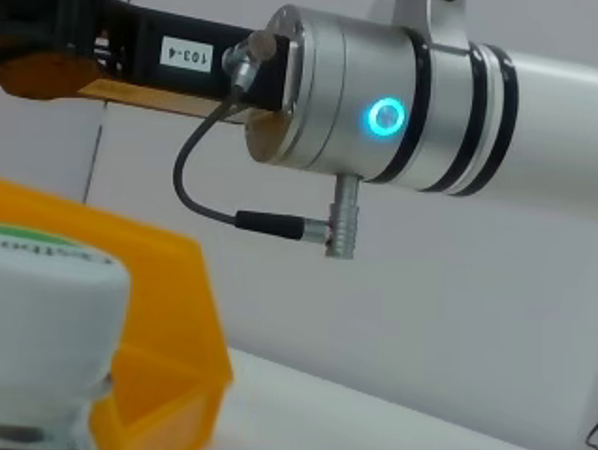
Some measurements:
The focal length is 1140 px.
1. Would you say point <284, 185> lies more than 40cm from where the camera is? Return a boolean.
true
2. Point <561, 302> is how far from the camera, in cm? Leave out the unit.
79.3
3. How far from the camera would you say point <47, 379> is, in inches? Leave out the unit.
6.2
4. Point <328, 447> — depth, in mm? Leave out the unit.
672
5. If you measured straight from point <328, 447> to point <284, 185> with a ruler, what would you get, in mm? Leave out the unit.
231
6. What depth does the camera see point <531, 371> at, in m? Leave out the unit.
0.801
